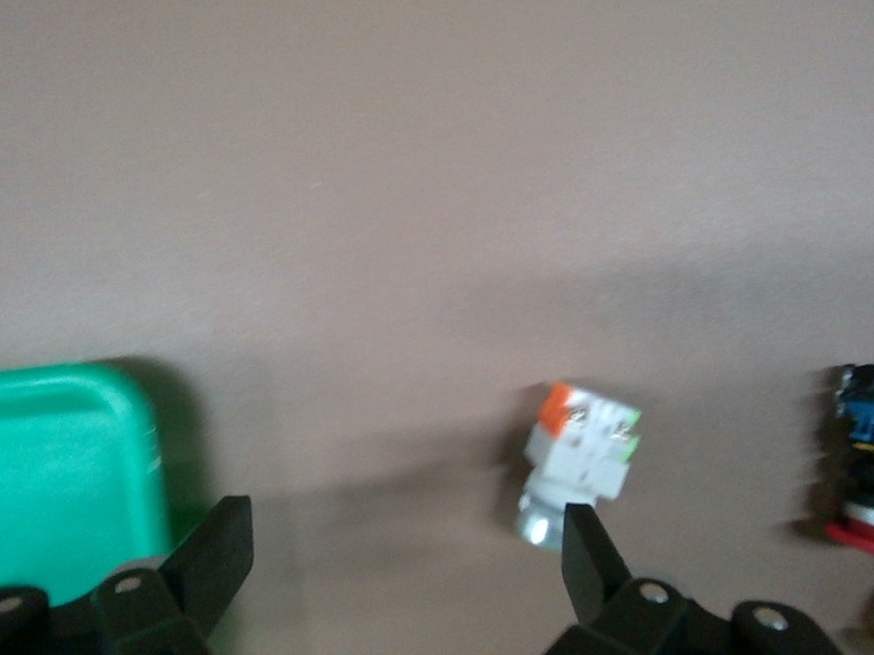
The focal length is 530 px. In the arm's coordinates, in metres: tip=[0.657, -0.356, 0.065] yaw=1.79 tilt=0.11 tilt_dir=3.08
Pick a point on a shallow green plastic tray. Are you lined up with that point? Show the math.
Shallow green plastic tray: pixel (83, 505)
Going straight down, the gripper lands at: (413, 477)
Gap right in the picture ≈ -0.143 m
Gap up in the picture ≈ -0.009 m
Picture right, in the arm's axes = (cos(yaw), sin(yaw)) = (cos(1.79), sin(1.79)) = (-0.217, 0.976)
Picture up, in the arm's axes = (-sin(yaw), cos(yaw)) = (-0.976, -0.217)
Move = gap right · picture right + gap up · picture up = -0.143 · (-0.217, 0.976) + (-0.009) · (-0.976, -0.217) = (0.040, -0.138) m
New position = tip + move = (0.657, -0.356) + (0.040, -0.138) = (0.697, -0.494) m
Distance to move = √(0.040² + (-0.138)²) = 0.144 m
Lined up (within 0.02 m)? 0.144 ≥ 0.02, so no
